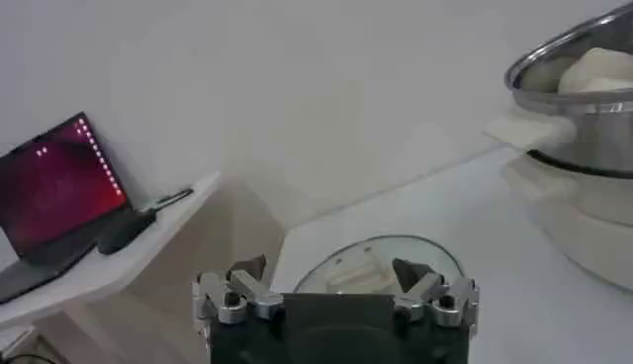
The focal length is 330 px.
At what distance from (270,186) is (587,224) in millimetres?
608

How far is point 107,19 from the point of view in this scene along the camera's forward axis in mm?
688

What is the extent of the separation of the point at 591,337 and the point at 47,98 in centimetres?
107.2

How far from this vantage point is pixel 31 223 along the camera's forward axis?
85.7cm

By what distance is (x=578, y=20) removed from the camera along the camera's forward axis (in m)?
0.571

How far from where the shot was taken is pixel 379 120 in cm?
69.3

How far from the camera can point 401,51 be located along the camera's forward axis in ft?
2.081

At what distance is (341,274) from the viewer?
18.88 inches

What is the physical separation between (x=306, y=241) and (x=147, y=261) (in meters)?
0.340

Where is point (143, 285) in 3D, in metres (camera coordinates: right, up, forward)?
(-0.510, -0.308, 0.970)

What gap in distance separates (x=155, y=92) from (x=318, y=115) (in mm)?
375

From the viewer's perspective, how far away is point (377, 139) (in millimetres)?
710

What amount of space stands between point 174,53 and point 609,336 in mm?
813

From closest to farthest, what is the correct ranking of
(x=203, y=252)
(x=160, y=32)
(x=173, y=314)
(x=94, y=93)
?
(x=160, y=32), (x=94, y=93), (x=203, y=252), (x=173, y=314)

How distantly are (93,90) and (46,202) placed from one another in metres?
0.329

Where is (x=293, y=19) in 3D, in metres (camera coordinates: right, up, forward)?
(-0.041, 0.320, 0.638)

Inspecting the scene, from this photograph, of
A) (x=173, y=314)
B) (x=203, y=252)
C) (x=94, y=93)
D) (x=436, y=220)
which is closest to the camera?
(x=436, y=220)

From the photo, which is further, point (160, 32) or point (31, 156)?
point (31, 156)

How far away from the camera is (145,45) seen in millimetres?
698

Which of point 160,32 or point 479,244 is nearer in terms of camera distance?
point 479,244

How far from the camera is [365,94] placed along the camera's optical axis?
675 millimetres

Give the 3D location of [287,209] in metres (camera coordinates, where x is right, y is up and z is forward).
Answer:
(-0.067, -0.066, 0.811)

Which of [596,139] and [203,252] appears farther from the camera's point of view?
[203,252]
